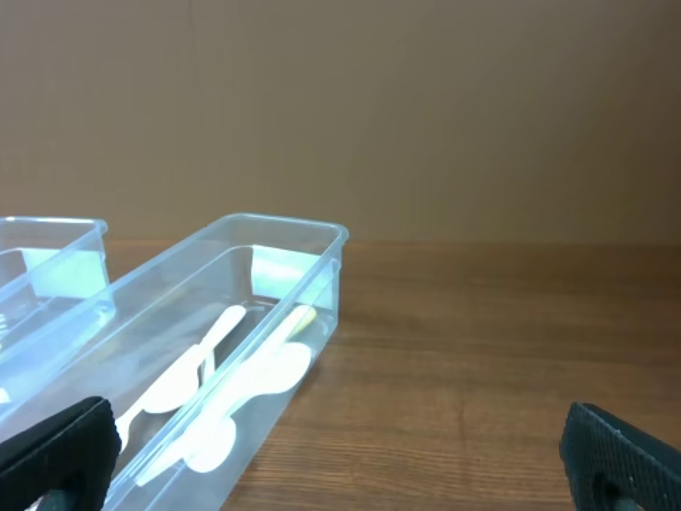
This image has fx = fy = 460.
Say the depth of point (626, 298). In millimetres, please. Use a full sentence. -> Point (626, 298) sits 485 mm from the camera.
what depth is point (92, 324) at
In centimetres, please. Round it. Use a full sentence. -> The camera sees point (92, 324) at a depth of 31 cm.
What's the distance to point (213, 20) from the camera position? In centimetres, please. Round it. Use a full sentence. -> Seen from the camera, point (213, 20) lies at a depth of 51 cm.
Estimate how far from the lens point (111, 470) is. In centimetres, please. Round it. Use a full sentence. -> In this image, the depth of point (111, 470) is roughly 9 cm.
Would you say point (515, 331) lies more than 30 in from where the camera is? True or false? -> False
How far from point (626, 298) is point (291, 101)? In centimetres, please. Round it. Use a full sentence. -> From point (291, 101) to point (626, 298) it is 43 cm.
